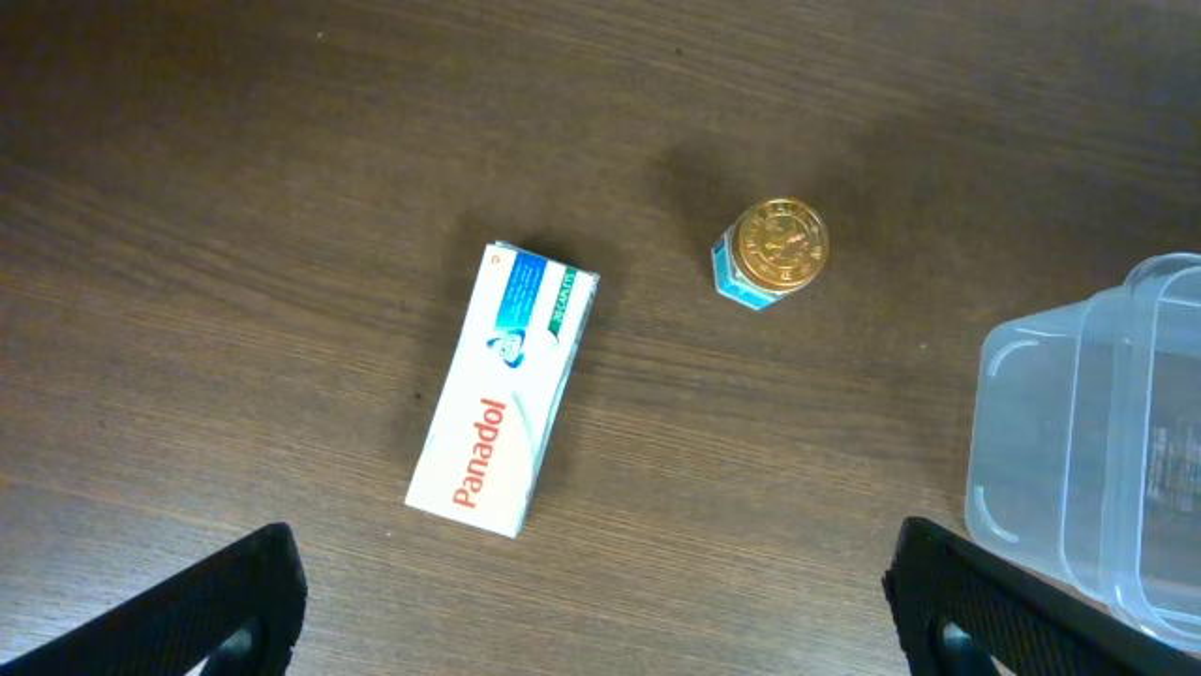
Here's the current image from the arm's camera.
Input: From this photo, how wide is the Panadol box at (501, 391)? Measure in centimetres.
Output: 5 centimetres
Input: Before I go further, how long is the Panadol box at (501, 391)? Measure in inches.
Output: 5 inches
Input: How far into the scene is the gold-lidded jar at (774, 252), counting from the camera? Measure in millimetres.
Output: 255 millimetres
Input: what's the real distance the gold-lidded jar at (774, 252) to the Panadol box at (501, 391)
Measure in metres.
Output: 0.13 metres
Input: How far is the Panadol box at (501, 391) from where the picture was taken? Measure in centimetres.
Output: 26 centimetres
